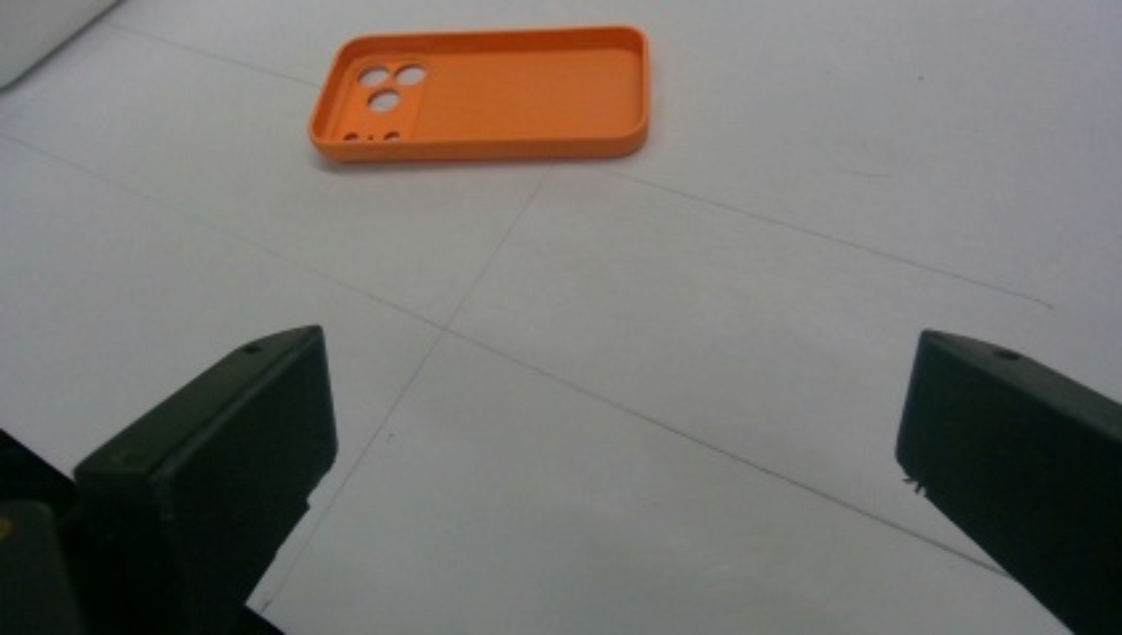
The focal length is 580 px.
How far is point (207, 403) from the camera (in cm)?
6.7
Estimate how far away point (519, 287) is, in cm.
22.3
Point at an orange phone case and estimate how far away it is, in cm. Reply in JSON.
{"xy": [493, 93], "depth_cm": 27.4}
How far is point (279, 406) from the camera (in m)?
0.076
